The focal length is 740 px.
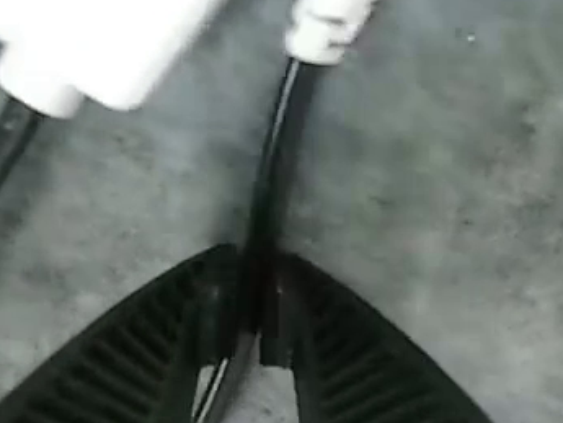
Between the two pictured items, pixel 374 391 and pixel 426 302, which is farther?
pixel 426 302

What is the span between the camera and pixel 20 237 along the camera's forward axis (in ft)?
0.419

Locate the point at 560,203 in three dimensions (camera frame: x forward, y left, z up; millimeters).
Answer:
(123, -46, 1)

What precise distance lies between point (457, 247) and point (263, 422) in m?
0.050

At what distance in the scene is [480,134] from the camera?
11.8cm

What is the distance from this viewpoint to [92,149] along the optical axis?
121mm

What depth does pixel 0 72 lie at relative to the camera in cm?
10.1

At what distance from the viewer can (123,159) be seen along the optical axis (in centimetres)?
12.1

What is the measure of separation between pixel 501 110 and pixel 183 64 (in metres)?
0.051

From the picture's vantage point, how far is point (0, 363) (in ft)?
0.455

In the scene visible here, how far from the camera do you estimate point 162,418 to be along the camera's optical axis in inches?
3.67

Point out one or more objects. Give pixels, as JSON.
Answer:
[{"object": "black cord", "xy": [278, 157]}]

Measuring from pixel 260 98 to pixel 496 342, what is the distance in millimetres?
61

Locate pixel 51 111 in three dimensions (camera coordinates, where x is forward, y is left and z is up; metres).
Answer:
(0.103, 0.032, 0.014)

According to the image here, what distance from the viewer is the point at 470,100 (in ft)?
0.380

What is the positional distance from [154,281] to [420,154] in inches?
1.85

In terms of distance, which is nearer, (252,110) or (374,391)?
(374,391)
